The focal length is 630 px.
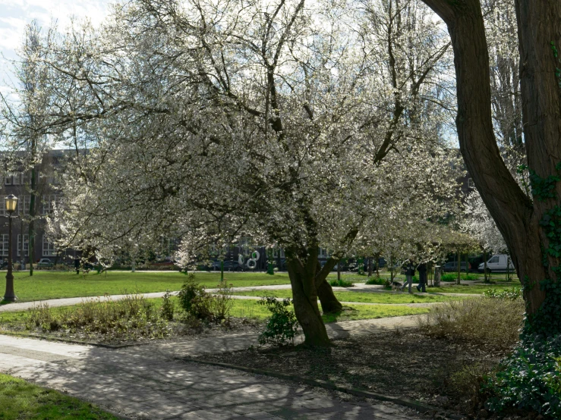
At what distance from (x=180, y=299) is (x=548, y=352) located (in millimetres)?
10358

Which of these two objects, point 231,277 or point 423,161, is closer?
point 423,161

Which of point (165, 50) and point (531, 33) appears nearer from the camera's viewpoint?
point (531, 33)

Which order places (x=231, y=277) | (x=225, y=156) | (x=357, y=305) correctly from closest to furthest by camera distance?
1. (x=225, y=156)
2. (x=357, y=305)
3. (x=231, y=277)

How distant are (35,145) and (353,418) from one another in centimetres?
772

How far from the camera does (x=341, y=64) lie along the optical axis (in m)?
11.3

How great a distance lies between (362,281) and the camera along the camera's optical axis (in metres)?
35.2

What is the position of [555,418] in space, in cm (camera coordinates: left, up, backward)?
(-239, -182, -546)

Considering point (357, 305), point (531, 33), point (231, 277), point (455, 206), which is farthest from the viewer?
point (231, 277)

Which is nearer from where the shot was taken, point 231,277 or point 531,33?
point 531,33

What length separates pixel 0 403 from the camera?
6727mm

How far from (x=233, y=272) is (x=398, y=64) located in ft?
127

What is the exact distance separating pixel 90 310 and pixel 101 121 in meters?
5.73

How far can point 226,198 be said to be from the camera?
9.30 m

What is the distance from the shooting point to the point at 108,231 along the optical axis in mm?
10398

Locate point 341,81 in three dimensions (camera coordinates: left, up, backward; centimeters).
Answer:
(-110, 230, -1125)

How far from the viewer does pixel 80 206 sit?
1154 centimetres

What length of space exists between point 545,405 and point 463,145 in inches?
128

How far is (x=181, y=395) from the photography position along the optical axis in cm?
739

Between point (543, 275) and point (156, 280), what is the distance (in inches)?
1232

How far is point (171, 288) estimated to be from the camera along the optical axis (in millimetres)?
28516

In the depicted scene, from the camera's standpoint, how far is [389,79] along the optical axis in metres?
12.5

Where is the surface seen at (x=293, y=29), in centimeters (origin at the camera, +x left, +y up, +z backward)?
(-21, 299, -1038)
